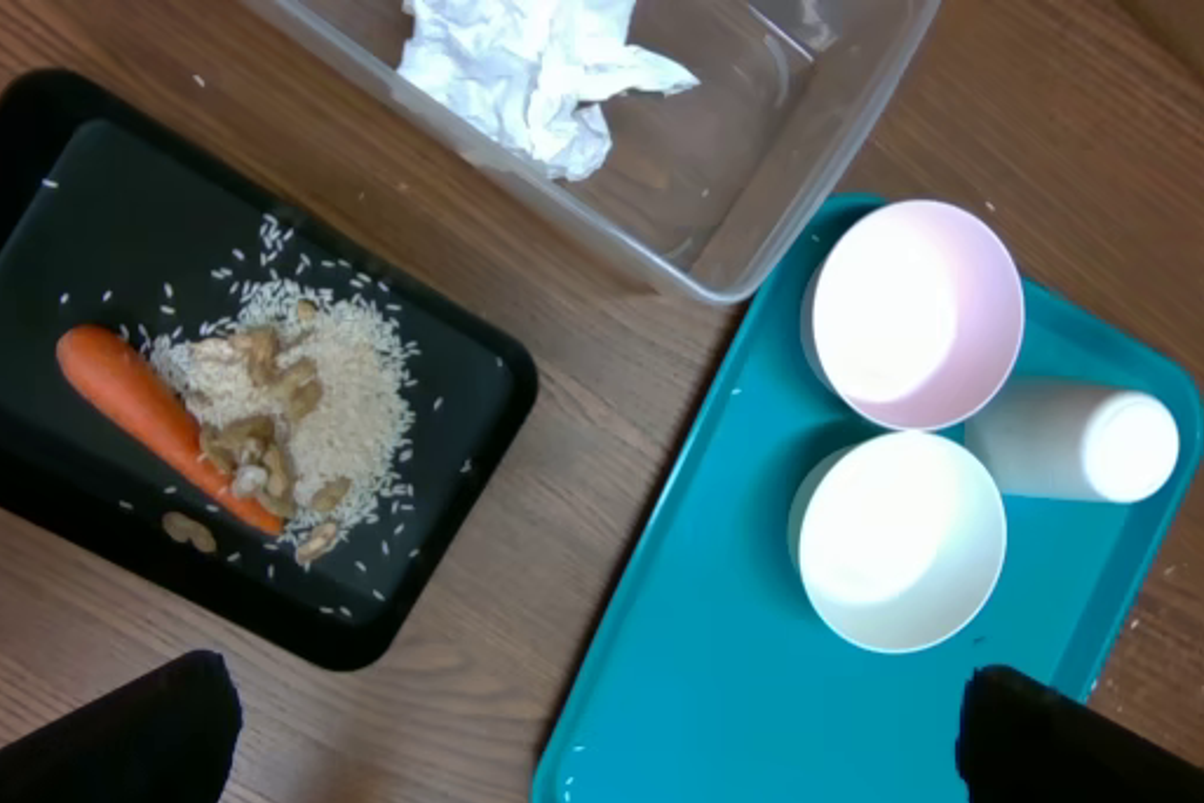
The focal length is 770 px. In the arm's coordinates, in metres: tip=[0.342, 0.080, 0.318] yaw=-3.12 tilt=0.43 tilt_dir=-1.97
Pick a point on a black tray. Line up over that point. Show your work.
Black tray: pixel (90, 210)
Spot straight below the gripper: (490, 450)
Gap right in the picture ~ -0.194 m
Gap up in the picture ~ 0.119 m
Picture right, in the arm's axes = (cos(yaw), sin(yaw)) = (cos(-3.12), sin(-3.12)) = (-1.000, -0.022)
Picture up, in the arm's axes = (-sin(yaw), cos(yaw)) = (0.022, -1.000)
Move = gap right * picture right + gap up * picture up = -0.194 * (-1.000, -0.022) + 0.119 * (0.022, -1.000) = (0.197, -0.115) m
New position = tip + move = (0.342, 0.080) + (0.197, -0.115) = (0.539, -0.035) m
Distance to move = sqrt(0.197**2 + (-0.115)**2) = 0.228 m
Already lined up (within 0.02 m)? 0.228 >= 0.02, so no
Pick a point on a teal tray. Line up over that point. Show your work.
Teal tray: pixel (747, 731)
Spot straight below the gripper: (490, 450)
Gap right in the picture ~ 0.151 m
Gap up in the picture ~ -0.169 m
Picture right, in the arm's axes = (cos(yaw), sin(yaw)) = (cos(-3.12), sin(-3.12)) = (-1.000, -0.022)
Picture up, in the arm's axes = (-sin(yaw), cos(yaw)) = (0.022, -1.000)
Move = gap right * picture right + gap up * picture up = 0.151 * (-1.000, -0.022) + (-0.169) * (0.022, -1.000) = (-0.155, 0.166) m
New position = tip + move = (0.342, 0.080) + (-0.155, 0.166) = (0.187, 0.246) m
Distance to move = sqrt((-0.155)**2 + 0.166**2) = 0.227 m
Already lined up (within 0.02 m)? 0.227 >= 0.02, so no
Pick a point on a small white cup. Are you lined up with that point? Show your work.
Small white cup: pixel (897, 513)
Spot straight below the gripper: (490, 450)
Gap right in the picture ~ 0.233 m
Gap up in the picture ~ -0.037 m
Picture right, in the arm's axes = (cos(yaw), sin(yaw)) = (cos(-3.12), sin(-3.12)) = (-1.000, -0.022)
Picture up, in the arm's axes = (-sin(yaw), cos(yaw)) = (0.022, -1.000)
Move = gap right * picture right + gap up * picture up = 0.233 * (-1.000, -0.022) + (-0.037) * (0.022, -1.000) = (-0.234, 0.032) m
New position = tip + move = (0.342, 0.080) + (-0.234, 0.032) = (0.108, 0.112) m
Distance to move = sqrt((-0.234)**2 + 0.032**2) = 0.236 m
Lined up (within 0.02 m)? 0.236 >= 0.02, so no
